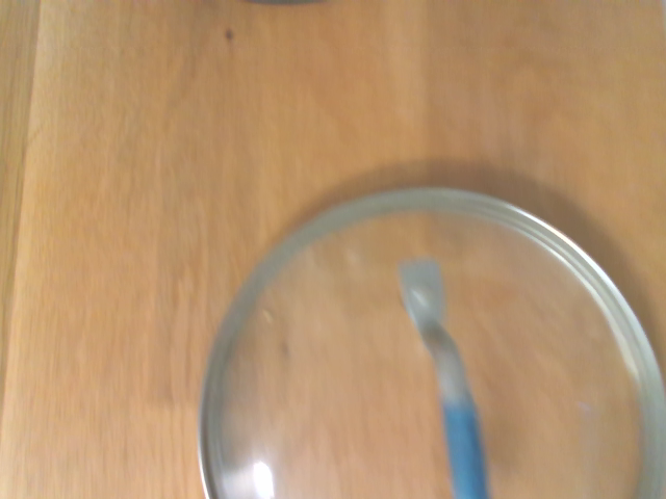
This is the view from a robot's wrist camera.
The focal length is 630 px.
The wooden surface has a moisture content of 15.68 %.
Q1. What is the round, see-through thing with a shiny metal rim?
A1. A glass lid

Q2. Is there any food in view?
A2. No

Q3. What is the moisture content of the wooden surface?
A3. The wooden surface has a moisture content of 15.68 %.

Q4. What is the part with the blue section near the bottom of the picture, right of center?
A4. The lid's handle

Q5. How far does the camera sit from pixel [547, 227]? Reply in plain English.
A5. I'd say 23.1 centimetres.

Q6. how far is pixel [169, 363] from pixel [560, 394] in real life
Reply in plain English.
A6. Looks like 13.7 centimetres.

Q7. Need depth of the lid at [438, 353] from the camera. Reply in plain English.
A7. Around 22.4 centimetres.

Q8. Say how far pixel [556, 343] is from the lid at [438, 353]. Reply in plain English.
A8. Straight line: 4.2 centimetres.

